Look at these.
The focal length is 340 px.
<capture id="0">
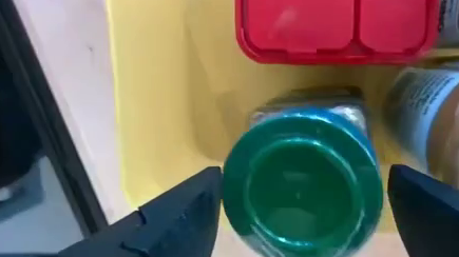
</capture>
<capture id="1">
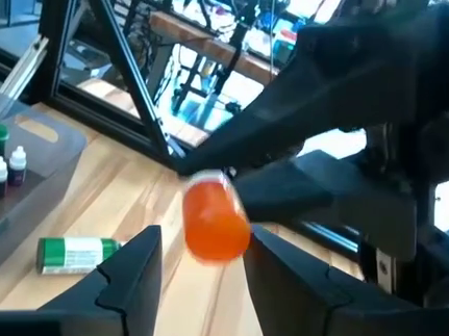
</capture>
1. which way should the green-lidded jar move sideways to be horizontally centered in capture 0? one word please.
left
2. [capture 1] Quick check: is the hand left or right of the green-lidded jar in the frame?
right
